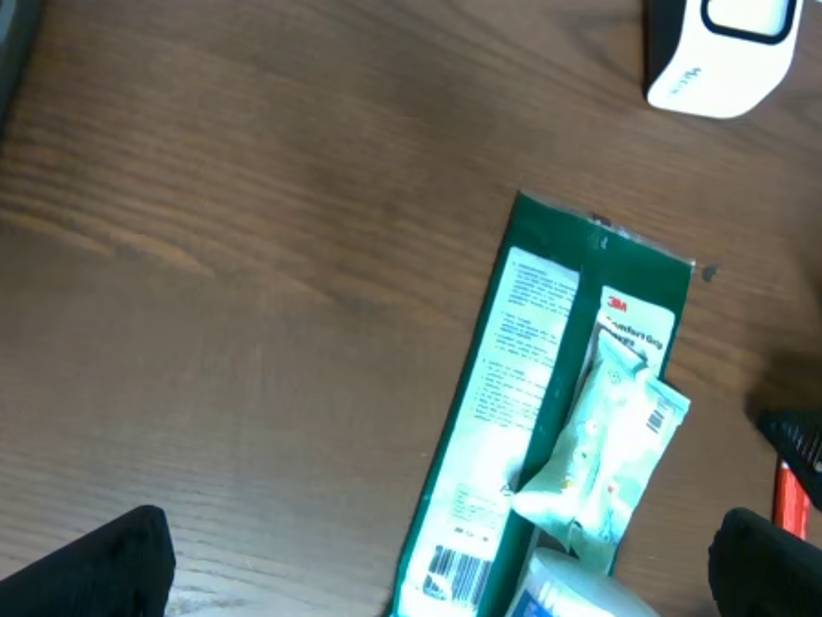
Operator: How far to the left or right of where the gripper is pointing is the barcode at (x=458, y=570)? I need it in millimetres. Roughly is fine. Just the number. Count right as positive.
Robot: 14
Operator: Is the packet at (x=581, y=497) less than 500 millimeters away from the gripper tips or not? Write 1 for yes and 0 for no.
Robot: 1
Operator: In gripper-forward terms, how far away is the barcode at (x=458, y=570) from the tips? I need it in millimetres. Roughly is fine. Just the number.
Robot: 188
